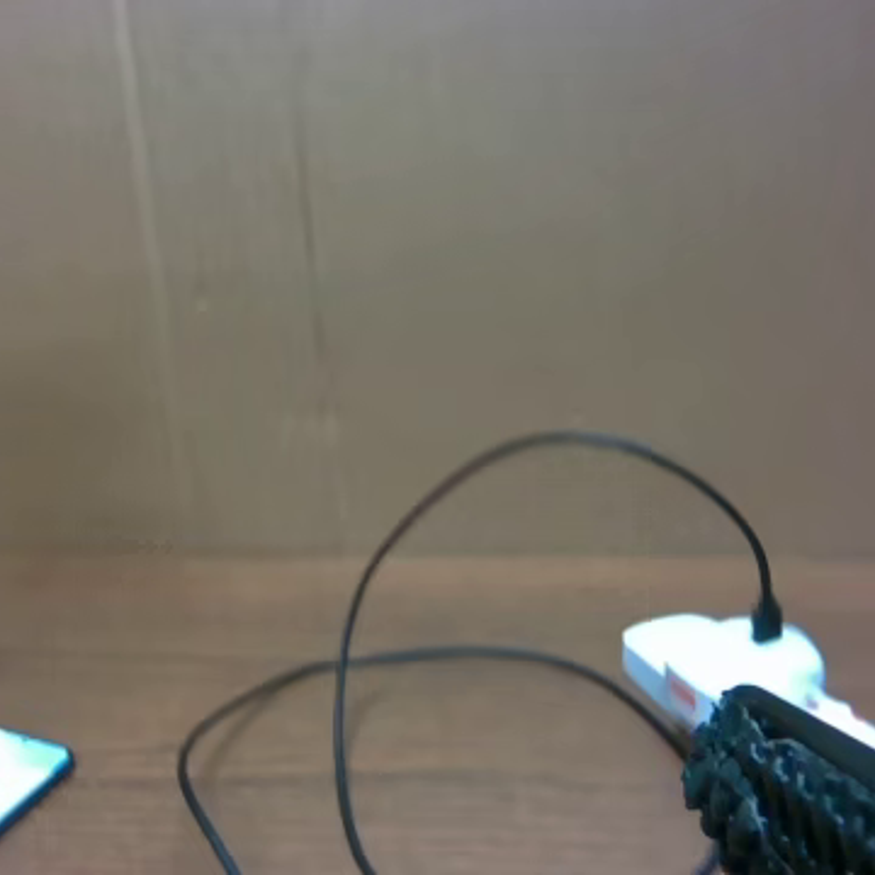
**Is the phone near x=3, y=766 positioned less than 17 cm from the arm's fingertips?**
no

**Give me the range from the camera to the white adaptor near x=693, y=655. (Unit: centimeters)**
39.0

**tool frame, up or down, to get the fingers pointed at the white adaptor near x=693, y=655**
down

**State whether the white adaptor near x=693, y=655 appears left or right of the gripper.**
right

